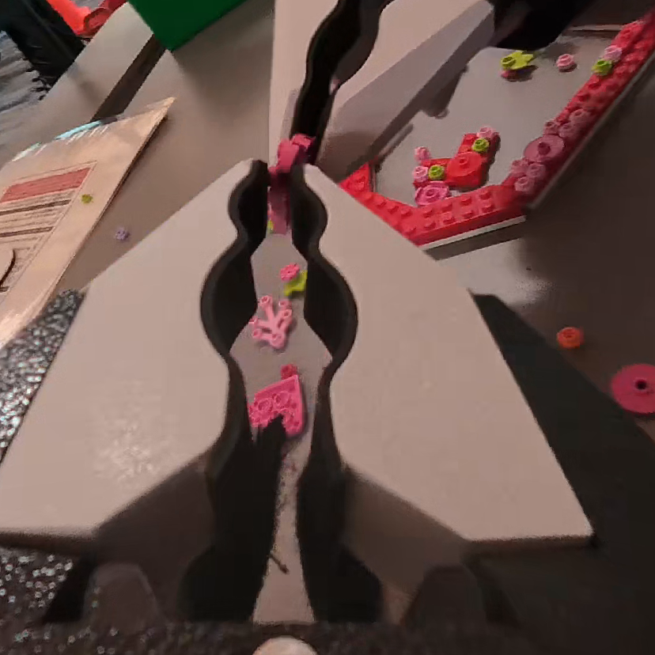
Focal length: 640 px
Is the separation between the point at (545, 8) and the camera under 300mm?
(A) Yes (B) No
A
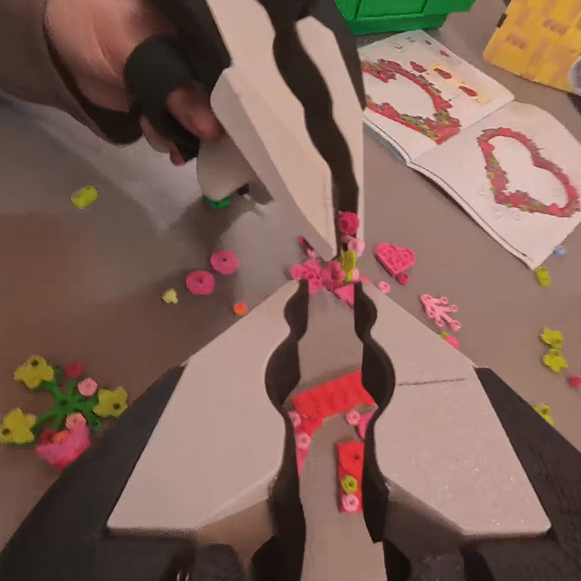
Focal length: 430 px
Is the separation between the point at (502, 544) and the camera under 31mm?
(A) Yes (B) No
B
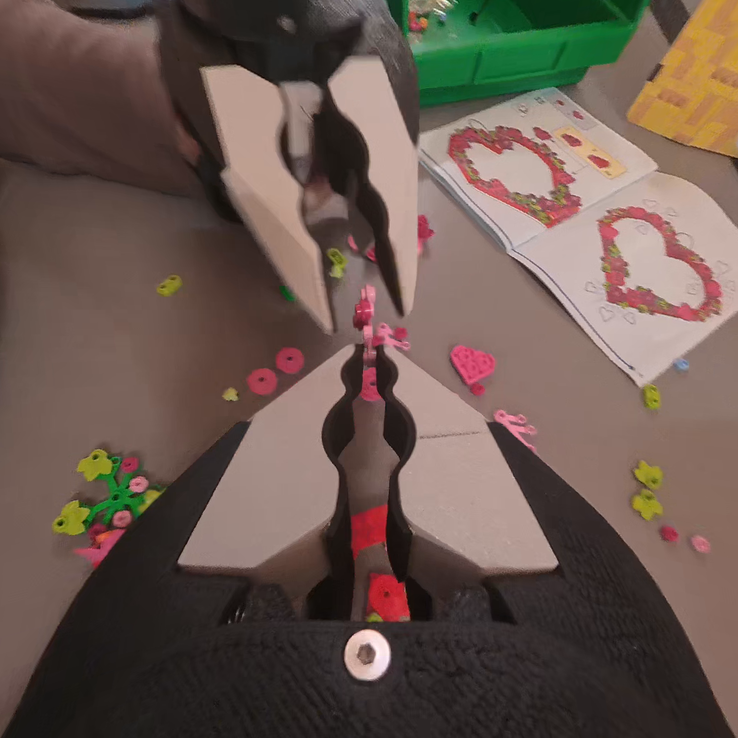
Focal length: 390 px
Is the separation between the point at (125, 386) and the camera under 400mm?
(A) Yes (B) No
A
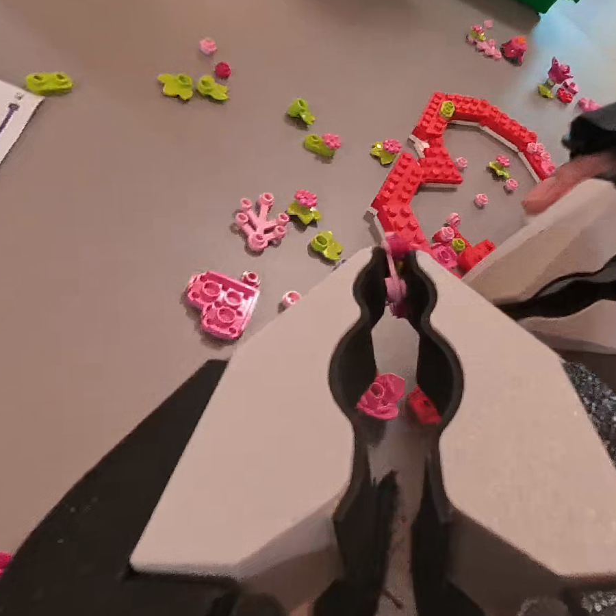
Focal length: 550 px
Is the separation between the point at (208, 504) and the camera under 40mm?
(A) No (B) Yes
A
